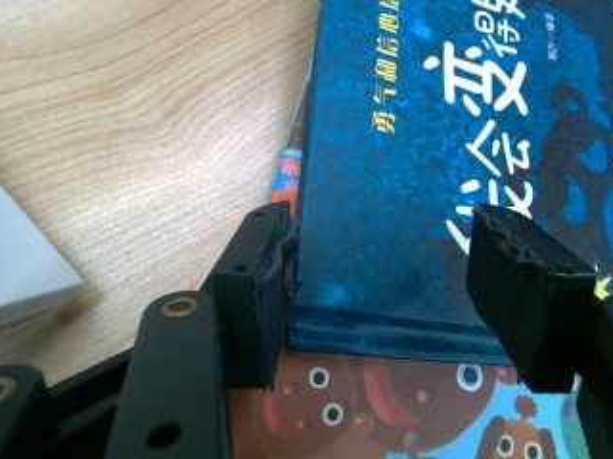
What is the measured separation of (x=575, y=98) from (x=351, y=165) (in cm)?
10.6

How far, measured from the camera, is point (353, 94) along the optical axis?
11.0 centimetres

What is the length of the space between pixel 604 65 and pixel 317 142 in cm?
13.7

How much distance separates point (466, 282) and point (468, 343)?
0.02 meters

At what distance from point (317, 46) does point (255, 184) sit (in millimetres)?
48

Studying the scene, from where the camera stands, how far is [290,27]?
15.9 centimetres

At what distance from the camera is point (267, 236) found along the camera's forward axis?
0.08 meters

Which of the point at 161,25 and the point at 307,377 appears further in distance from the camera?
the point at 161,25

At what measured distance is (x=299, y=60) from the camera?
0.512 feet

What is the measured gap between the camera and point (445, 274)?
9.9 centimetres

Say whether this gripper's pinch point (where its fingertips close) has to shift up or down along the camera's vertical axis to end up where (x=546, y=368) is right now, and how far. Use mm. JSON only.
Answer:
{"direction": "down", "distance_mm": 22}

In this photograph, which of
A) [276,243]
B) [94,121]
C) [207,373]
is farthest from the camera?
[94,121]

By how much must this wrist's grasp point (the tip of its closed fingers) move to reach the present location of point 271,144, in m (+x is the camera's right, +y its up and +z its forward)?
(-0.031, 0.031, 0.034)

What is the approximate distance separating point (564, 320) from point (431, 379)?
0.06m

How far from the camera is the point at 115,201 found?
0.420 feet

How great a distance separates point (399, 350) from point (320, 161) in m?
0.05

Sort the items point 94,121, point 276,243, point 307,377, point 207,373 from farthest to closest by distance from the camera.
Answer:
point 94,121 → point 307,377 → point 276,243 → point 207,373

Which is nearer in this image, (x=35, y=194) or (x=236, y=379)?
(x=236, y=379)

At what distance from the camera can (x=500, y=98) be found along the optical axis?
0.14m

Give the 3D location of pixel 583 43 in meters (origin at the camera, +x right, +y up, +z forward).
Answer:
(0.111, 0.075, 0.157)

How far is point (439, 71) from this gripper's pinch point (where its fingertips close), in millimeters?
56

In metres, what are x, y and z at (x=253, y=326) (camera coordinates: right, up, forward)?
(-0.009, -0.017, 0.072)

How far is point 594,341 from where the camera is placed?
0.06 m

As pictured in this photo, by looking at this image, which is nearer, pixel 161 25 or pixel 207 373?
pixel 207 373

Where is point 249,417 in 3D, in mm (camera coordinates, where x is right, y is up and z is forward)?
(-14, -46, 102)

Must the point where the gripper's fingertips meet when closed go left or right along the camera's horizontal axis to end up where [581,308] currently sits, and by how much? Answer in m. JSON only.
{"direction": "right", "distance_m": 0.026}

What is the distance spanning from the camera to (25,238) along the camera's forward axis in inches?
4.14
